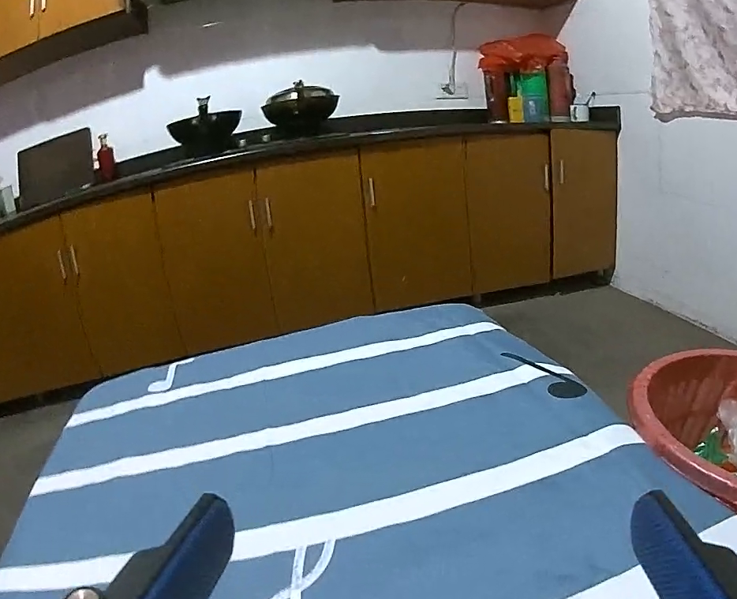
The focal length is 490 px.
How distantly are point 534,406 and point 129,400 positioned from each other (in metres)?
0.456

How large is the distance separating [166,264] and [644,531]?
178.6cm

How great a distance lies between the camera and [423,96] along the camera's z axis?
2.254 m

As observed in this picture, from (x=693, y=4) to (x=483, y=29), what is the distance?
1146 millimetres

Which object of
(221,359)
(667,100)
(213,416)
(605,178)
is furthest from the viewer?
(605,178)

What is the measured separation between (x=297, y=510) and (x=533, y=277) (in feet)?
6.217

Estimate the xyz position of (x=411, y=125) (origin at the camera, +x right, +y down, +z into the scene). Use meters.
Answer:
(0.189, -0.857, 2.277)

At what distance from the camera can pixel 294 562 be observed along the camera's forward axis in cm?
27.6

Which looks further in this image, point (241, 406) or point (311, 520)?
point (241, 406)

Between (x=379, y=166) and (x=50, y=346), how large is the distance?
1.456m

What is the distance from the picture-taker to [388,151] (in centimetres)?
174.7

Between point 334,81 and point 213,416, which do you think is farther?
point 334,81

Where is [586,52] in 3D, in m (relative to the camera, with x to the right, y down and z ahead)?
(0.999, -1.249, 1.980)

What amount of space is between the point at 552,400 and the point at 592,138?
1879 millimetres

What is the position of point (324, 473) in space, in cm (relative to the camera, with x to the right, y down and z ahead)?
(-3.6, 13.4, 36.1)

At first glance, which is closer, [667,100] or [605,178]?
[667,100]

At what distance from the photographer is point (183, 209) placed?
163.7cm

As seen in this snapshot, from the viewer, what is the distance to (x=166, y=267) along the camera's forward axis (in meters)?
1.676

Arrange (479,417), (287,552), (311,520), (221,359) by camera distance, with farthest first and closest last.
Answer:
(221,359) > (479,417) > (311,520) > (287,552)

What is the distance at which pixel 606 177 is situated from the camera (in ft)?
6.435

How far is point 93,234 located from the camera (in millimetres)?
1570

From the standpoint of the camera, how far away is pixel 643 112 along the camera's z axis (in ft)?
5.643

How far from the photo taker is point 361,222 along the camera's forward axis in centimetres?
180.3
